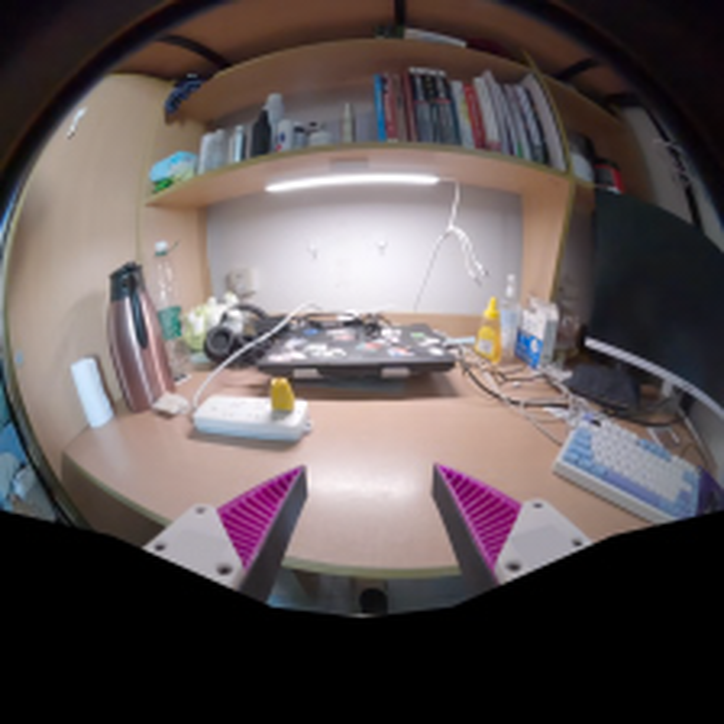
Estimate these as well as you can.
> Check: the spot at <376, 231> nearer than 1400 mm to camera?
yep
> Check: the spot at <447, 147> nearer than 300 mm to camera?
nope
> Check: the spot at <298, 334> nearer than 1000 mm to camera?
yep
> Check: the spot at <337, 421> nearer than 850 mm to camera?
yep
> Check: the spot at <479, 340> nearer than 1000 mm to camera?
yep
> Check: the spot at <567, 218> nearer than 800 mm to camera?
yep
